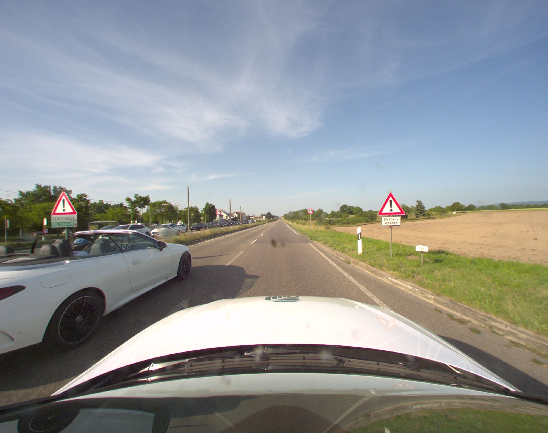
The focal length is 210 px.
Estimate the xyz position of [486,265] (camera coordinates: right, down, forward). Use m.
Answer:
(5.67, 1.29, 5.44)

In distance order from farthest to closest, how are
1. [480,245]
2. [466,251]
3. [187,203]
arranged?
[187,203] → [480,245] → [466,251]

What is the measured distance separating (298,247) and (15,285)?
10.1 metres

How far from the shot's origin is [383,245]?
1044cm

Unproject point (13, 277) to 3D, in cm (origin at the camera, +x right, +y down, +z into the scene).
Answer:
(-260, 60, 215)

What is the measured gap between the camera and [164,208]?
67.5 metres

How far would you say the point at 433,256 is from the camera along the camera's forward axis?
7.00 m

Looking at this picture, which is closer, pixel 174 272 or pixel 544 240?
pixel 174 272

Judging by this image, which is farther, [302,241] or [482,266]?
[302,241]

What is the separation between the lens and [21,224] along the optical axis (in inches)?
1697

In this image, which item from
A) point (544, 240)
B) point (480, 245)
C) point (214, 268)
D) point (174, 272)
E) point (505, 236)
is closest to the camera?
point (174, 272)

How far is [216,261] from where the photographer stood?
26.2ft

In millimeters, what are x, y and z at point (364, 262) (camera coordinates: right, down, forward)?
(2792, 1399, 6359)

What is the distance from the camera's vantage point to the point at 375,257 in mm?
6628

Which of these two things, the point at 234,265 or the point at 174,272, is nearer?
the point at 174,272

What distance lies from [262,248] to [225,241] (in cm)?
487

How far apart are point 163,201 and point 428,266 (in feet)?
257

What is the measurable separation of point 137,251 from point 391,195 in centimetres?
698

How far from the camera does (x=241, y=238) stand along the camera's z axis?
17478mm

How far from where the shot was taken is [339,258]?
805cm

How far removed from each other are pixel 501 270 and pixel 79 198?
3927 cm

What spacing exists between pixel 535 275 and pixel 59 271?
8.65m

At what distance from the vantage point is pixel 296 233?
23.4 meters
